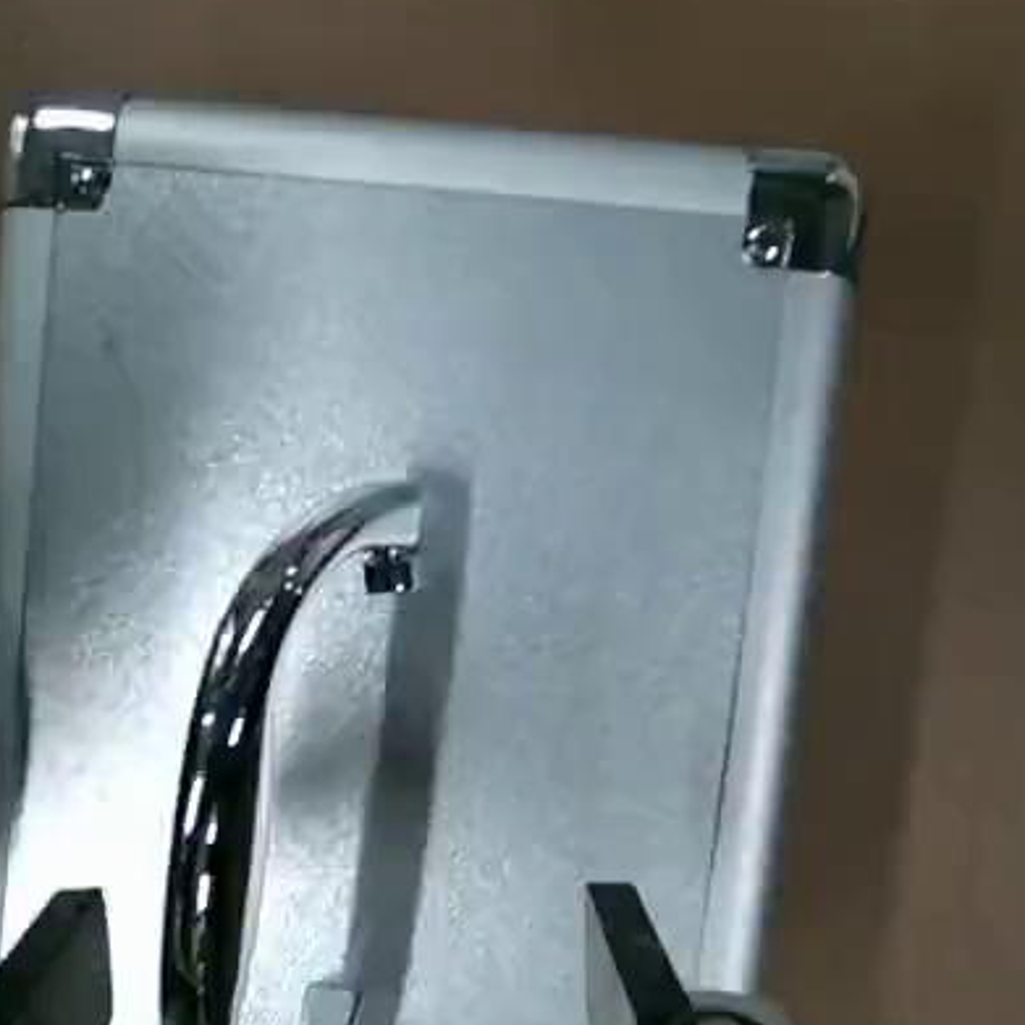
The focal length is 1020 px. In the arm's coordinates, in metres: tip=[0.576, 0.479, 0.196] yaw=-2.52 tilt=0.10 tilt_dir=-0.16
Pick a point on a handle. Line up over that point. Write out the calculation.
Handle: at (255, 787)
Spot straight below the gripper: (381, 829)
Offset right in the picture ~ -0.016 m
Offset up in the picture ~ 0.017 m
Picture right, in the arm's axes = (cos(yaw), sin(yaw)) = (cos(-2.52), sin(-2.52)) = (-0.813, -0.582)
Picture up, in the arm's axes = (-sin(yaw), cos(yaw)) = (0.582, -0.813)
Move = offset right * picture right + offset up * picture up = -0.016 * (-0.813, -0.582) + 0.017 * (0.582, -0.813) = (0.023, -0.005) m
Target = tip + move = (0.576, 0.479) + (0.023, -0.005) = (0.599, 0.474) m
Length of the move = sqrt(0.023**2 + (-0.005)**2) = 0.024 m
Lined up already (within 0.02 m)? 0.024 >= 0.02, so no
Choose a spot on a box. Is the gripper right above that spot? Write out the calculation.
Box: at (407, 446)
Spot straight below the gripper: (381, 829)
Offset right in the picture ~ 0.007 m
Offset up in the picture ~ 0.073 m
Picture right, in the arm's axes = (cos(yaw), sin(yaw)) = (cos(-2.52), sin(-2.52)) = (-0.813, -0.582)
Picture up, in the arm's axes = (-sin(yaw), cos(yaw)) = (0.582, -0.813)
Move = offset right * picture right + offset up * picture up = 0.007 * (-0.813, -0.582) + 0.073 * (0.582, -0.813) = (0.037, -0.063) m
Target = tip + move = (0.576, 0.479) + (0.037, -0.063) = (0.613, 0.416) m
Length of the move = sqrt(0.037**2 + (-0.063)**2) = 0.073 m
Lined up (within 0.02 m)? 0.073 >= 0.02, so no
